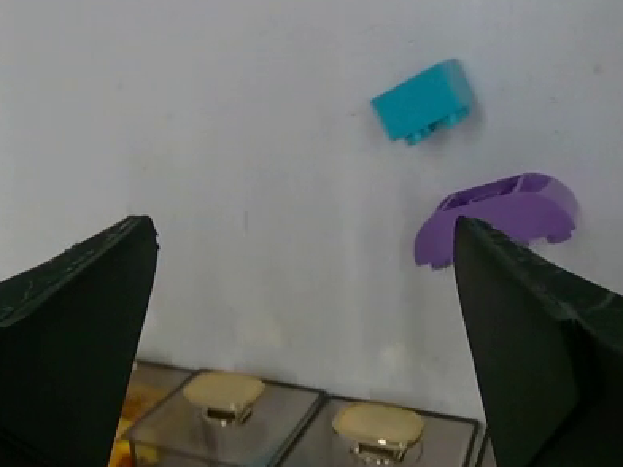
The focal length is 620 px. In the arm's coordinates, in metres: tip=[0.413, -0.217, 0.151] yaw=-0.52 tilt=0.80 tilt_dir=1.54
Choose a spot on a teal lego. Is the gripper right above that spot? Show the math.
Teal lego: at (431, 102)
Going straight down, the gripper lands at: (445, 141)
Offset right in the picture: about 0.002 m
Offset up in the picture: about 0.020 m
Picture right, in the arm's axes = (cos(yaw), sin(yaw)) = (cos(-0.52), sin(-0.52)) = (0.868, -0.497)
Picture up, in the arm's axes = (-sin(yaw), cos(yaw)) = (0.497, 0.868)
Move = offset right * picture right + offset up * picture up = 0.002 * (0.868, -0.497) + 0.020 * (0.497, 0.868) = (0.012, 0.016) m
Goal = tip + move = (0.413, -0.217) + (0.012, 0.016) = (0.425, -0.201) m
Distance to move = sqrt(0.012^2 + 0.016^2) = 0.02000 m
Lined up (within 0.02 m)? 0.02000 >= 0.02, so no
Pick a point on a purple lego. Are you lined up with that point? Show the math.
Purple lego: at (530, 205)
Going straight down, the gripper lands at: (445, 141)
Offset right in the picture: about 0.040 m
Offset up in the picture: about -0.016 m
Picture right, in the arm's axes = (cos(yaw), sin(yaw)) = (cos(-0.52), sin(-0.52)) = (0.868, -0.497)
Picture up, in the arm's axes = (-sin(yaw), cos(yaw)) = (0.497, 0.868)
Move = offset right * picture right + offset up * picture up = 0.040 * (0.868, -0.497) + (-0.016) * (0.497, 0.868) = (0.027, -0.034) m
Goal = tip + move = (0.413, -0.217) + (0.027, -0.034) = (0.440, -0.251) m
Distance to move = sqrt(0.027^2 + (-0.034)^2) = 0.043 m
Lined up (within 0.02 m)? 0.043 >= 0.02, so no
